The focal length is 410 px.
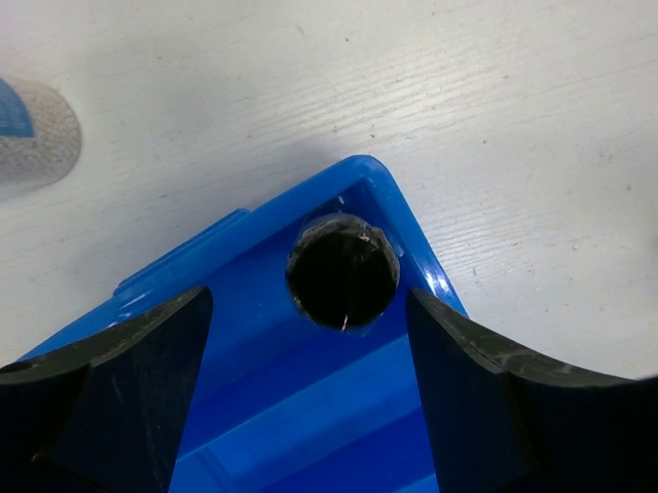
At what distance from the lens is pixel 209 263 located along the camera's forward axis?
0.170 meters

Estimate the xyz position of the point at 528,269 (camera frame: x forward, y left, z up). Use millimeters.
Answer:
(260, -135, -12)

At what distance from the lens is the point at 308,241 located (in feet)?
0.462

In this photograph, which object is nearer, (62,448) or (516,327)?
(62,448)

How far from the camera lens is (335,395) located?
0.898ft

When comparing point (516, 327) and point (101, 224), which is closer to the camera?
point (101, 224)

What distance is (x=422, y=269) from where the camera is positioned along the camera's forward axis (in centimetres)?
17.0

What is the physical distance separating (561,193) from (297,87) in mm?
174

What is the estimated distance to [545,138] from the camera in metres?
0.241

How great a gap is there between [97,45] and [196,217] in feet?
0.362

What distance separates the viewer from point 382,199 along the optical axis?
0.164 meters

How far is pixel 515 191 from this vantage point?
9.78 inches

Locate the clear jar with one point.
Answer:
(36, 128)

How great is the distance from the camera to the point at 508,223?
25.3 cm

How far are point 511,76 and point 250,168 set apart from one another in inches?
6.39

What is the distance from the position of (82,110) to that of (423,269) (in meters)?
0.213

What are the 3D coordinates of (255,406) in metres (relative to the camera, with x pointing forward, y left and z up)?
(0.227, 0.037, -0.088)

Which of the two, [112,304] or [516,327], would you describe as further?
[516,327]

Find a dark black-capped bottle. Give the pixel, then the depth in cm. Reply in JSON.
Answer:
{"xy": [342, 270], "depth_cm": 14.1}
